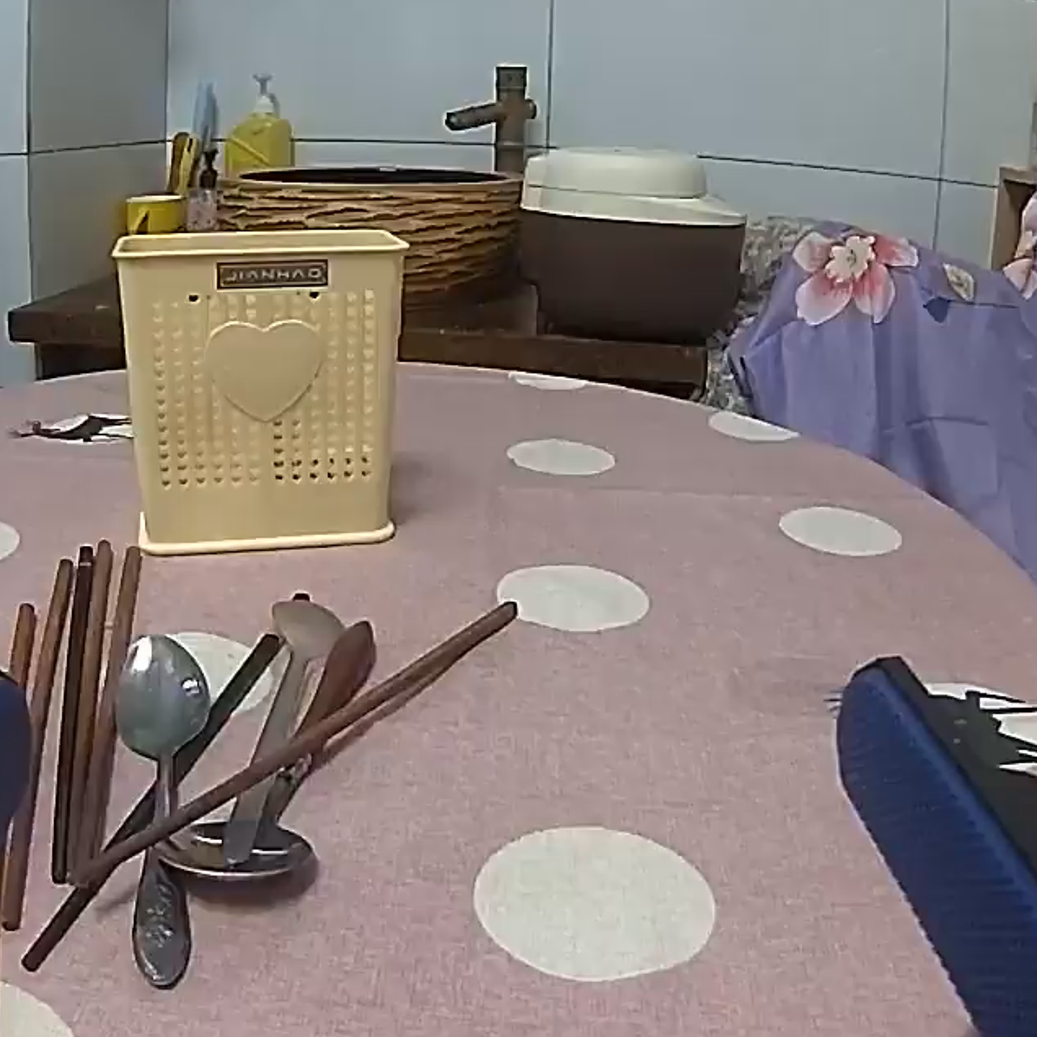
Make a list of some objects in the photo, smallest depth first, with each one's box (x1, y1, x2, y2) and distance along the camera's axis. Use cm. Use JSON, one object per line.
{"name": "metal spoon", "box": [116, 634, 212, 990], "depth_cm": 34.1}
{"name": "metal spoon", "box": [222, 595, 346, 867], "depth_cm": 40.6}
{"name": "cream plastic basket", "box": [114, 230, 406, 554], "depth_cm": 48.3}
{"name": "white and brown container", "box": [522, 148, 745, 342], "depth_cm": 95.5}
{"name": "brown wicker basket", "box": [217, 166, 522, 298], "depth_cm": 109.2}

